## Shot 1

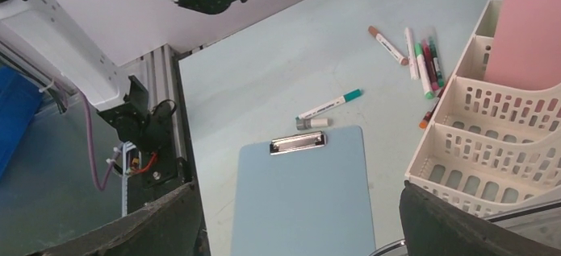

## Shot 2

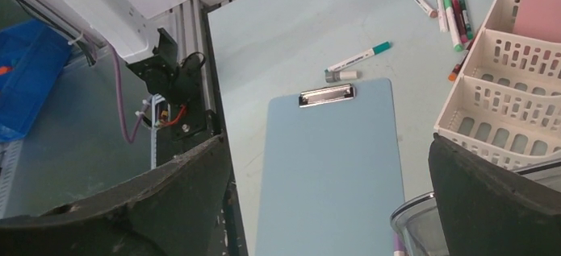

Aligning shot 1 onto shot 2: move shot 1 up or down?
Up
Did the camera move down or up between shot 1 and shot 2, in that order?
Down
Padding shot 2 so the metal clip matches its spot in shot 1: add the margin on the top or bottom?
Top
